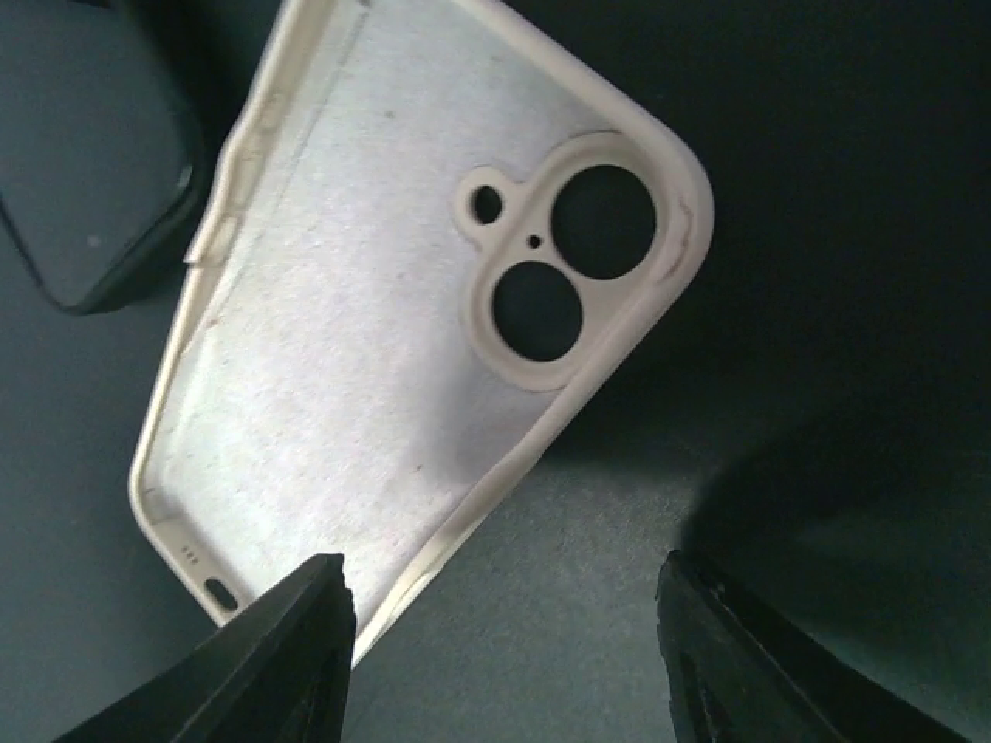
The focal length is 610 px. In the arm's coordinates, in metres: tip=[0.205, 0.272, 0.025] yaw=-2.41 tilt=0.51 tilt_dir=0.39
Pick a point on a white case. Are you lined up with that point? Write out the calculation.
White case: pixel (387, 356)
Where the gripper would land: (553, 529)
Error right in the image ≈ -0.035 m
Error up in the image ≈ 0.029 m
Image right, in the arm's axes = (cos(yaw), sin(yaw)) = (cos(-2.41), sin(-2.41)) = (-0.744, -0.668)
Image up, in the arm's axes = (-sin(yaw), cos(yaw)) = (0.668, -0.744)
Move = error right × image right + error up × image up = -0.035 × (-0.744, -0.668) + 0.029 × (0.668, -0.744) = (0.045, 0.002) m
New position = tip + move = (0.205, 0.272) + (0.045, 0.002) = (0.250, 0.274) m
Length of the move = √(0.045² + 0.002²) = 0.045 m
Lined up (within 0.02 m)? 0.045 ≥ 0.02, so no
